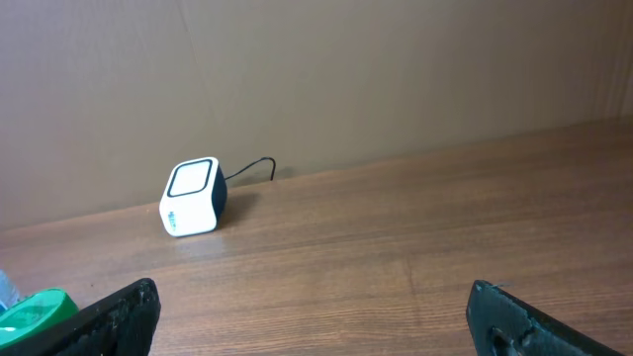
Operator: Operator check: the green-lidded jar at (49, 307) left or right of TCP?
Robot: Left
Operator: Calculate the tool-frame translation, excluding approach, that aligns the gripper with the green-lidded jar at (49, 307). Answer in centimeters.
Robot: 24.4 cm left, 16.0 cm down
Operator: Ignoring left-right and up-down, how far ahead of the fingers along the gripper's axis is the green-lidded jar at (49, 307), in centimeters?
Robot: 14.3 cm
